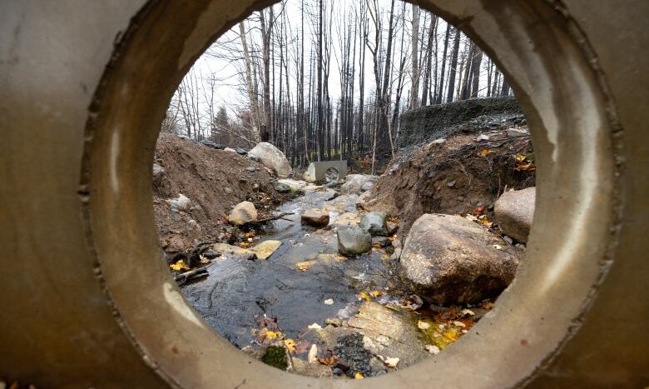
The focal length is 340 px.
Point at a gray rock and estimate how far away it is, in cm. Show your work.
Position in the image: (455, 260)
Edge pixels: (403, 246), (513, 276)
Size in pixels = √((513 − 403)² + (276 − 246)²) = 114 px
True size ≈ 75.0 cm
Depth = focal length × true size / size in pixels = 340 × 75.0 / 114 = 223.7 cm
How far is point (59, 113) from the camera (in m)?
1.132
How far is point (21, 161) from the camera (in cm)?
114.0
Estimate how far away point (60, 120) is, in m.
1.132
